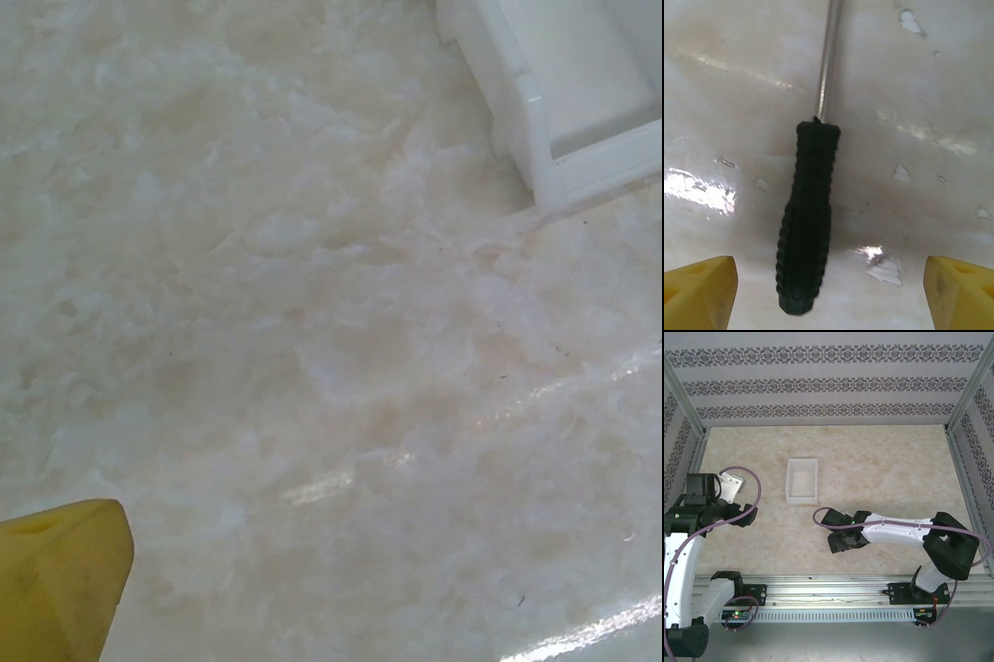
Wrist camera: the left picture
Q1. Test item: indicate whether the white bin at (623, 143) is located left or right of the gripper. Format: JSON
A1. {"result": "right"}

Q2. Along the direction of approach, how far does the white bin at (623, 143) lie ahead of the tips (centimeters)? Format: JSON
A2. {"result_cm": 24}

